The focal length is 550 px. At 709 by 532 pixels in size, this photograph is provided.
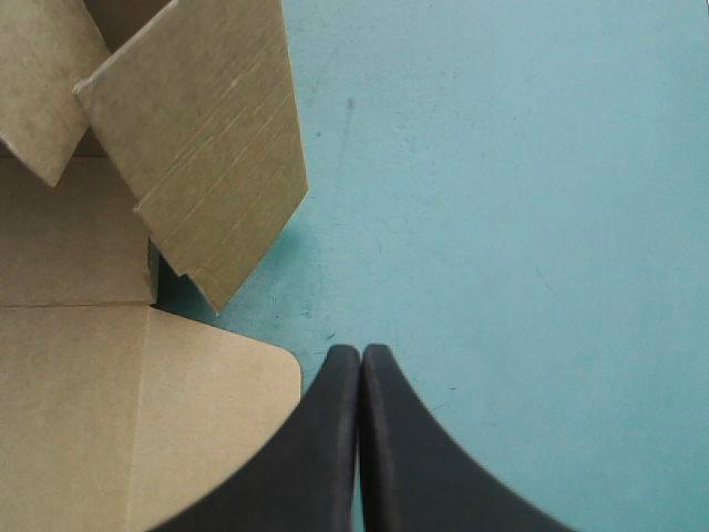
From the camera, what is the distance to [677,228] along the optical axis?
0.417m

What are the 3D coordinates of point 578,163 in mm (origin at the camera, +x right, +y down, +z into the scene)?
(176, -60, 431)

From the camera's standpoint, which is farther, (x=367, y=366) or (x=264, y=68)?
(x=264, y=68)

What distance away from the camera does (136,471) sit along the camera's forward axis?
0.324 metres

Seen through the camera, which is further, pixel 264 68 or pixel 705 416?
pixel 705 416

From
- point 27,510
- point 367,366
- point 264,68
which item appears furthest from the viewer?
point 27,510

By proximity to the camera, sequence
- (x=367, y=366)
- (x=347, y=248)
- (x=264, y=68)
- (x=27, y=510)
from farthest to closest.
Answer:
(x=347, y=248)
(x=27, y=510)
(x=264, y=68)
(x=367, y=366)

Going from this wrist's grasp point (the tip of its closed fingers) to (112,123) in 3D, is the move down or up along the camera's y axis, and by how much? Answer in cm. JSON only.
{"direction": "up", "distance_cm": 6.9}

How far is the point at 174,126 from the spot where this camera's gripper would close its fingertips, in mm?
127

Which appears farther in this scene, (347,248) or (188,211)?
(347,248)

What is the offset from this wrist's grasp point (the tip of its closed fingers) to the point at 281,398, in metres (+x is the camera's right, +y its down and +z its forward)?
(-0.047, 0.069, 0.229)

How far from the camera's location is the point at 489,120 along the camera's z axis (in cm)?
43.8

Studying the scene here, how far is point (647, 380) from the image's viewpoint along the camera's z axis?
37.7cm

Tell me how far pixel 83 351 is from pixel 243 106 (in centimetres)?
20.2

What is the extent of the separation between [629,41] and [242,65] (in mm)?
395

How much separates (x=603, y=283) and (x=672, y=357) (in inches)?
2.63

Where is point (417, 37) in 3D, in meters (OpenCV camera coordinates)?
(0.053, -0.170, 0.461)

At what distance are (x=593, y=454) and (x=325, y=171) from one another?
267mm

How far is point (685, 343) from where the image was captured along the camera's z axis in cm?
38.8

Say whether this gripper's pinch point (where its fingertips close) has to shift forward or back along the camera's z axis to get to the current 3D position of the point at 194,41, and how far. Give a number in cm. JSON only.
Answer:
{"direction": "forward", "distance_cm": 6.3}

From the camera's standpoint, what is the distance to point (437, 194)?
41.4cm

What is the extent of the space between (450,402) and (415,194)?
5.96 inches

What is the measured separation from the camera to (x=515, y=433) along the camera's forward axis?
0.360m

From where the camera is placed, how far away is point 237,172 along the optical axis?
0.262m

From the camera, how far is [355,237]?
39.8 cm

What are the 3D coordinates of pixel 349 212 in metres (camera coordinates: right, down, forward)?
(-0.003, -0.021, 0.404)

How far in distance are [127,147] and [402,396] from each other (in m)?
0.136
